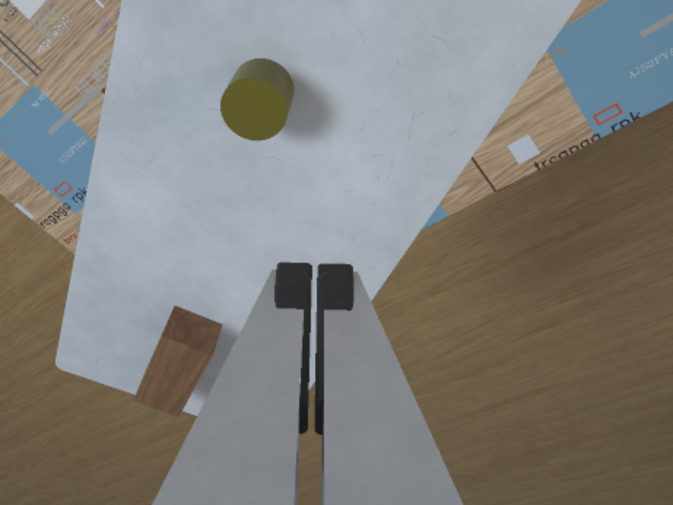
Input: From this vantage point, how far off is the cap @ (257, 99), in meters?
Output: 0.307
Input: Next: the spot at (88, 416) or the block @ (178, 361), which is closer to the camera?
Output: block @ (178, 361)
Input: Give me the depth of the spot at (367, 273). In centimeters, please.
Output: 42.7
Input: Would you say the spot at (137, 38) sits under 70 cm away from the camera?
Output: Yes.
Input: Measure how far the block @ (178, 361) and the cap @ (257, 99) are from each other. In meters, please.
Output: 0.249
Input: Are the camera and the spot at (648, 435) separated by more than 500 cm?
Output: No.
